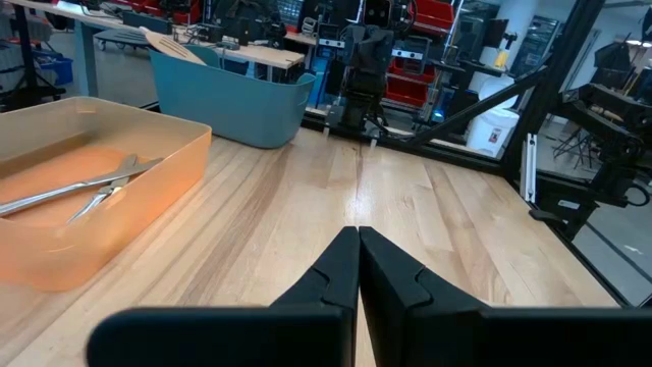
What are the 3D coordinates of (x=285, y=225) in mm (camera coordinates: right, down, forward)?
(-51, 46, 393)

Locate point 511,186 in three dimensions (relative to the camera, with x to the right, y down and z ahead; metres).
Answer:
(0.397, -0.002, 0.710)

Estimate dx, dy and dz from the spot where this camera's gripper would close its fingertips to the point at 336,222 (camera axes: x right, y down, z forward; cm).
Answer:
(0.0, 2.7, 31.3)

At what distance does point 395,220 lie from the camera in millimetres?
462

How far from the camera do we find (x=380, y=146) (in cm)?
74.8

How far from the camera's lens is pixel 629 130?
2.296 ft

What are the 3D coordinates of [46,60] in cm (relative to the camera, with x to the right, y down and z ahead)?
(-239.0, -106.9, 276.3)

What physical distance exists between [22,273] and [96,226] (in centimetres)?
5.9

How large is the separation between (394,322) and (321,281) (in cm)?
1.7

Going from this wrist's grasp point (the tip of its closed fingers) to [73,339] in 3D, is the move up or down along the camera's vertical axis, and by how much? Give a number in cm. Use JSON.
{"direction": "down", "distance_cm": 8.4}

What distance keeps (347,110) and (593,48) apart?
5429 mm

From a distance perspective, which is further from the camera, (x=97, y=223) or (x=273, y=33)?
(x=273, y=33)

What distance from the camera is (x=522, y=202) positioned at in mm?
642

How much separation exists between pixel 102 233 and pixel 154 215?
0.081 metres

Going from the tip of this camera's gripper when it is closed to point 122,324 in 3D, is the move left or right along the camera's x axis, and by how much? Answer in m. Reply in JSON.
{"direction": "left", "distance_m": 0.032}

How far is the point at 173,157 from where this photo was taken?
1.143 feet

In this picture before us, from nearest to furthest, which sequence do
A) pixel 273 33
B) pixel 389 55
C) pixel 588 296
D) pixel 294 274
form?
pixel 294 274 → pixel 588 296 → pixel 389 55 → pixel 273 33

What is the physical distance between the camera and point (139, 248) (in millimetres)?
306

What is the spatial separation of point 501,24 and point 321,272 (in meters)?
4.543

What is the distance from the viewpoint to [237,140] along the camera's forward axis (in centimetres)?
57.9

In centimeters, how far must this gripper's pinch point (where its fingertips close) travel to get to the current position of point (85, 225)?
23.2

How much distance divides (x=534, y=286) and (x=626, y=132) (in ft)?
1.811

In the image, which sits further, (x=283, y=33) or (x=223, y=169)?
(x=283, y=33)

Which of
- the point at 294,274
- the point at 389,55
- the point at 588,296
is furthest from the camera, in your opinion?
the point at 389,55

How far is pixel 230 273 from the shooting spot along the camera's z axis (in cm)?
30.5

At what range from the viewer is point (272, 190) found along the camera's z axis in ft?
1.520
